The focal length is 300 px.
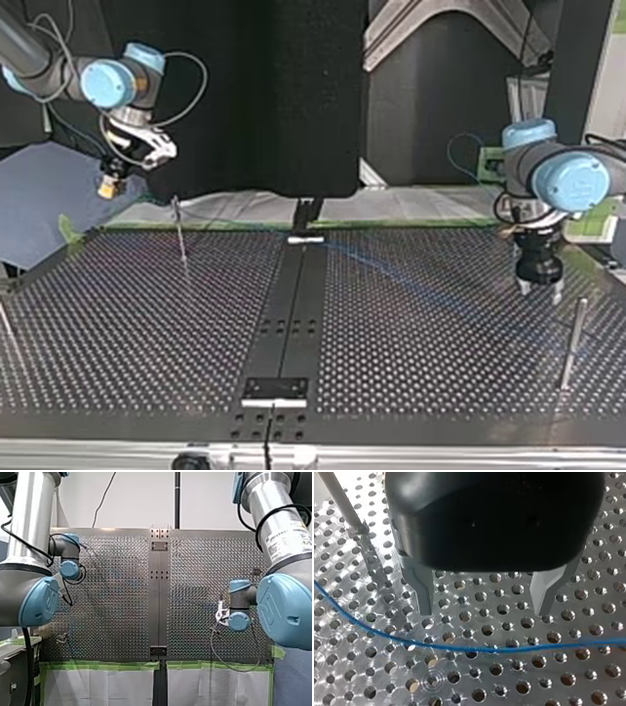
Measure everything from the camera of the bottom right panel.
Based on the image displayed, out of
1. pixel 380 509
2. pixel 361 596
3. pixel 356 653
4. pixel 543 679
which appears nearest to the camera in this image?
pixel 543 679

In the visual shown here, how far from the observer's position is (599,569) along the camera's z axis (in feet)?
0.74

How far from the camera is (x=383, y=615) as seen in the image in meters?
0.23

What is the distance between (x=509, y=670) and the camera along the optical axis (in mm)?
194

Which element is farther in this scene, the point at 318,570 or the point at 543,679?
the point at 318,570

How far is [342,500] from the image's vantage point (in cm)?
24.6

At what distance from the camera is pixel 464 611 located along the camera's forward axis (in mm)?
220

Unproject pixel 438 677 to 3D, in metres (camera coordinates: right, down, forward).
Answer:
(-0.021, 0.059, 0.196)

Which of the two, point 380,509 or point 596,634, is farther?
point 380,509

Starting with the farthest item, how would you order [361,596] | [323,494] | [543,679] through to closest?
1. [323,494]
2. [361,596]
3. [543,679]

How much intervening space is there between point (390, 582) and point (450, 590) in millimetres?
53

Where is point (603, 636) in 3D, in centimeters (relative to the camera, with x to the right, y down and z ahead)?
(8.9, 3.2, 20.0)

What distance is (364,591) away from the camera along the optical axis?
0.24 meters

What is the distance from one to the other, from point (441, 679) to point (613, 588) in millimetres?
139

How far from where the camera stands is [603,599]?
0.21 m

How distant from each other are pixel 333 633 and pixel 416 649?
6.7cm

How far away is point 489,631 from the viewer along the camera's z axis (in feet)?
0.71

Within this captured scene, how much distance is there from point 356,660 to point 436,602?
7.1 centimetres

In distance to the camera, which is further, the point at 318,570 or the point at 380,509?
the point at 380,509

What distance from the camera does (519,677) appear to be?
0.627 ft

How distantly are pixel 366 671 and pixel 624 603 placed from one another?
0.19 metres

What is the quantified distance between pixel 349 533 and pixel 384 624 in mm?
106

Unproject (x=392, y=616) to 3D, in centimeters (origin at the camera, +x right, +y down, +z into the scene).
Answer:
(-6.0, 2.2, 22.7)
